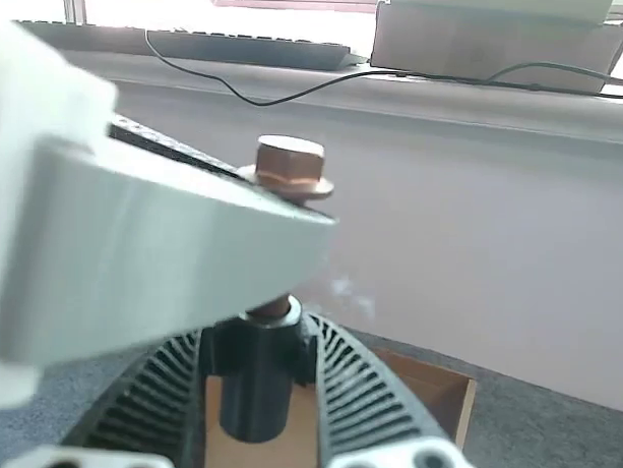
Q1. Of pixel column 453, row 200 and the black sleeve at column 253, row 383, which sits deeper in the scene?
A1. Pixel column 453, row 200.

Q2. What distance is pixel column 186, row 8 from the camera at (cm)?
A2. 57.5cm.

Q3. Please report the distance between the lens and pixel column 617, row 69. Measure in cm.
A3. 31.4cm.

Q4. 78cm — is pixel column 521, row 91 closer than that to the camera?
A4. Yes.

Q5. Compute the depth of pixel column 491, row 62 in camera coordinates. Measure in cm.
A5. 32.8cm.

Q6. Please verify whether the lens is less than 30cm from pixel column 464, row 323.
A6. No.

Q7. For this image, determine the depth of pixel column 325, row 396. Measure in cm.
A7. 9.1cm.

Q8. Work out how far the black sleeve at column 253, row 383 is from pixel column 453, row 200. Measure in cm.
A8. 33.2cm.

